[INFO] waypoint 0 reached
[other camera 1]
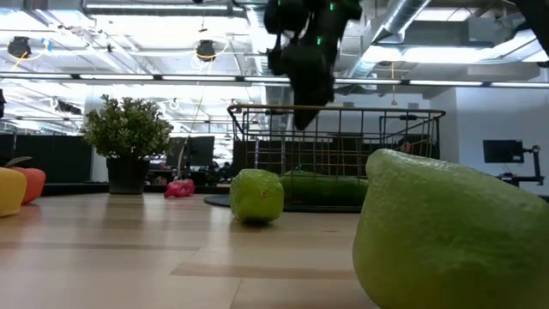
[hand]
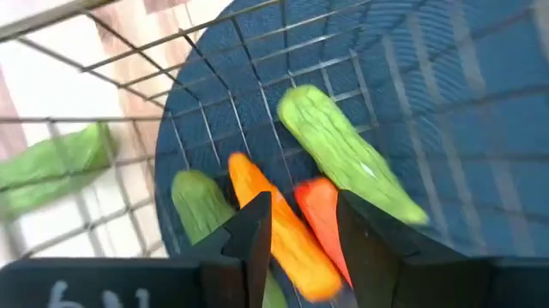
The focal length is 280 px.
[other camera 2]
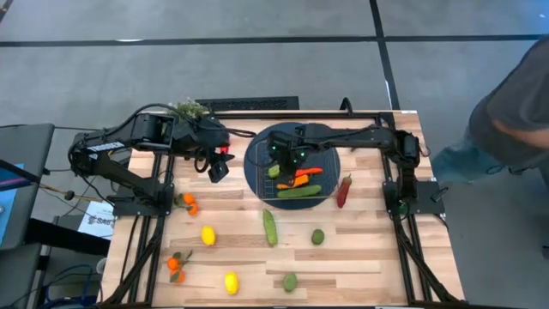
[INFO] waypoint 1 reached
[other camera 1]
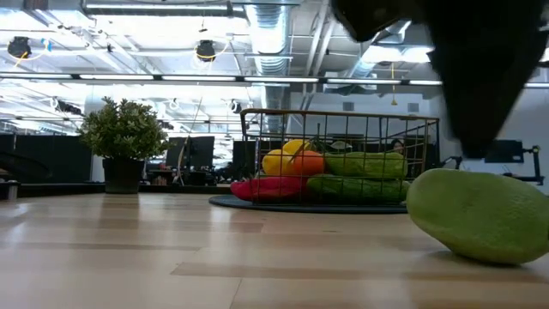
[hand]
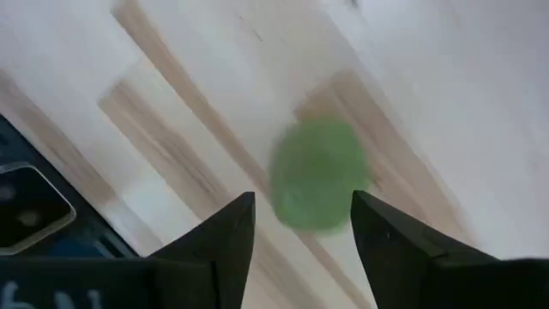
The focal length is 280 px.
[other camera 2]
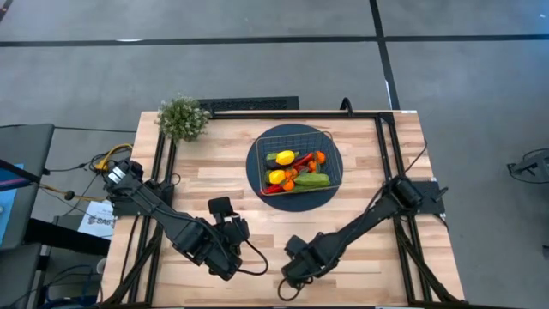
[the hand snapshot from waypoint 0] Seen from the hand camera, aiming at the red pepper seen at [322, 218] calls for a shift down.
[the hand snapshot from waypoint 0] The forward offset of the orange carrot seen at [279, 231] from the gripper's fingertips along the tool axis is 7.5 centimeters.
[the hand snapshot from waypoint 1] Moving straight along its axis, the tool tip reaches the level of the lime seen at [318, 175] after 5.4 centimeters.
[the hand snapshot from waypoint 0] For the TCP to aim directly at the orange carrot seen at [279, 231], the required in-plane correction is 1.0 centimeters to the left and 6.8 centimeters down.
